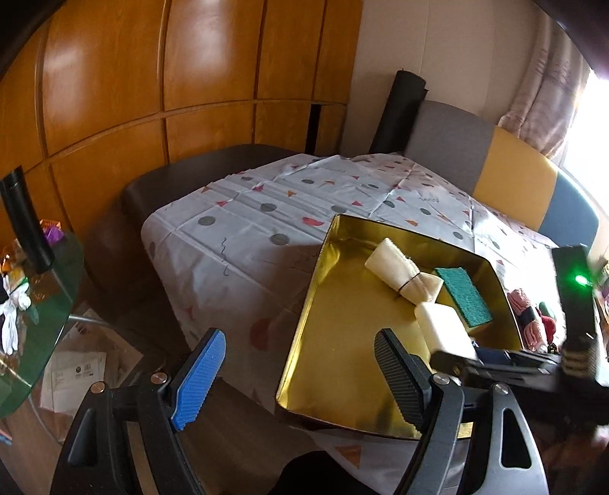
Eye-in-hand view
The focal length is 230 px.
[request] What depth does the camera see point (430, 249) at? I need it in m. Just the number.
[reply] 0.324
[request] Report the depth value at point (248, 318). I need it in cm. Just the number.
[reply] 25.0
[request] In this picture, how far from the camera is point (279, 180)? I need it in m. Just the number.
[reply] 0.522
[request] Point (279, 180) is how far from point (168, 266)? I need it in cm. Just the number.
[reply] 32.6
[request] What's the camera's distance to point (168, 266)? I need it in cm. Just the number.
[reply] 31.3
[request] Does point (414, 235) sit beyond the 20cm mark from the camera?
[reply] Yes
